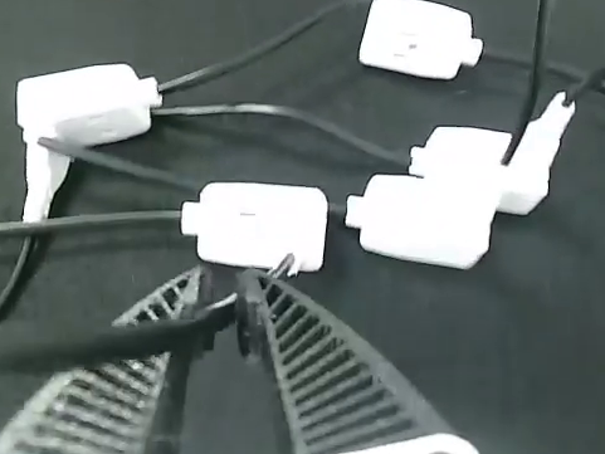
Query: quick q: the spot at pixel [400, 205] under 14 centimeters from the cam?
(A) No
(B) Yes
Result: (A) No
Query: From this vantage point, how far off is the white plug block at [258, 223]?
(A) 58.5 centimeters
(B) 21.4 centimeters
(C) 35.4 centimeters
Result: (B) 21.4 centimeters
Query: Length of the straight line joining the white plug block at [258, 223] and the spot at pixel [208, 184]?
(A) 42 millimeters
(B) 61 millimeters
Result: (A) 42 millimeters
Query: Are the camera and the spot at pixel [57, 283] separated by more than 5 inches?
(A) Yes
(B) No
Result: (A) Yes
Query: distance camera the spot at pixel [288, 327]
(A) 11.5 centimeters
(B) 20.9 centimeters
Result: (A) 11.5 centimeters
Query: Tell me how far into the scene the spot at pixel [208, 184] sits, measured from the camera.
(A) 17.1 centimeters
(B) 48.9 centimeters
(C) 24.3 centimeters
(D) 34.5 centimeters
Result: (C) 24.3 centimeters
